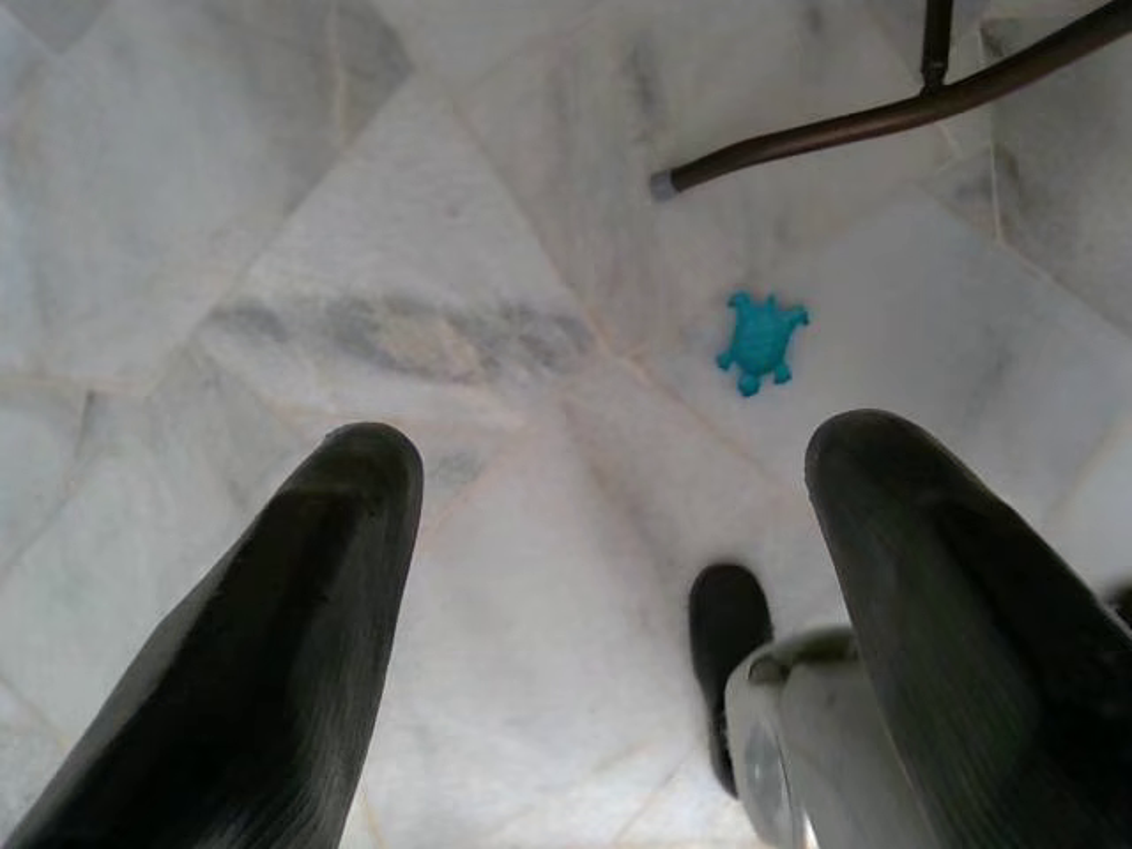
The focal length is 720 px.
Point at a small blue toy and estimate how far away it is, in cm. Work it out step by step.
Position in the image: (759, 342)
Edges: (742, 396), (773, 296)
Size in pixels = sqrt((773 - 742)^2 + (396 - 296)^2) = 105 px
Actual size ≈ 9.2 cm
Depth = focal length * actual size / size in pixels = 720 * 9.2 / 105 = 63.1 cm
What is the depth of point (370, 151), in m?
0.702
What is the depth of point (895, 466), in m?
0.085
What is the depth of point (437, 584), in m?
0.660
